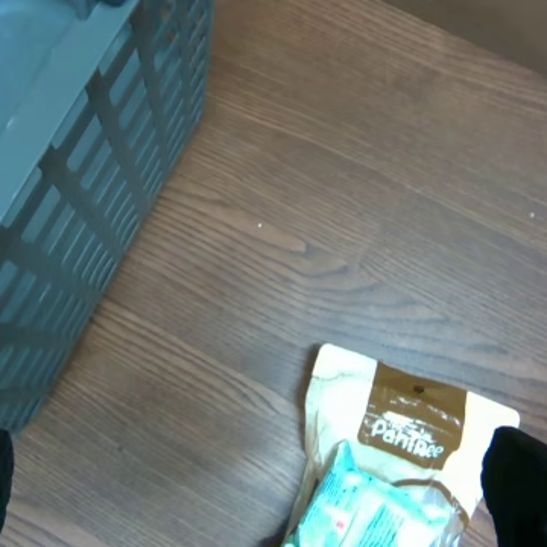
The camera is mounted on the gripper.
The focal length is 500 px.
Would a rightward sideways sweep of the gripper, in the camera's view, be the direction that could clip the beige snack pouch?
Yes.
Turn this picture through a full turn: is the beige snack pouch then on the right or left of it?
Right.
